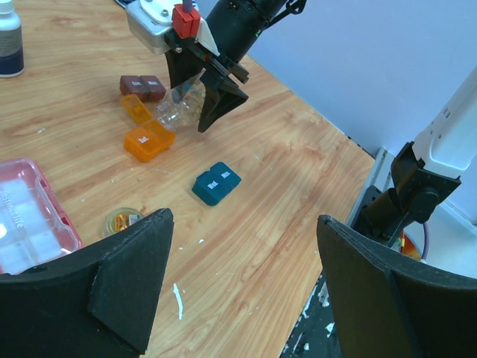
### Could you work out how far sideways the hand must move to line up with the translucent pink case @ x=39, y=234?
17.8 cm left

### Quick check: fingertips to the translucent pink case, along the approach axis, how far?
4.0 cm

